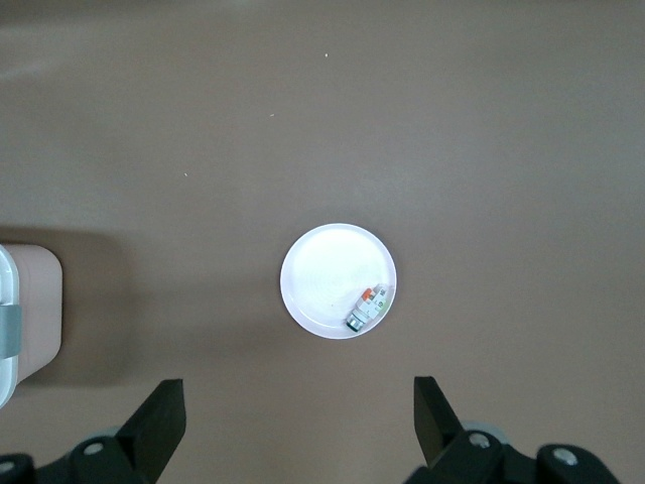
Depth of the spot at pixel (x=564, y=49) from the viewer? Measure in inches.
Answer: 24.6in.
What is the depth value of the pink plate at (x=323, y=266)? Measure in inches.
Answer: 24.8in.
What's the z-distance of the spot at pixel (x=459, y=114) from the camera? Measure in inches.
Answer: 24.7in.
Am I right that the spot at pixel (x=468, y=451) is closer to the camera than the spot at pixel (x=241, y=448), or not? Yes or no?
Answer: Yes.
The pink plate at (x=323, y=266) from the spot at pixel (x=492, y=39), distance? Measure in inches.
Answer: 18.0in.
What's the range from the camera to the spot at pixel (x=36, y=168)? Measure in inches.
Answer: 24.4in.
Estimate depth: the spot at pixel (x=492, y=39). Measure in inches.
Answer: 24.5in.
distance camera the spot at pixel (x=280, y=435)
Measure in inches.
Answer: 25.4in.
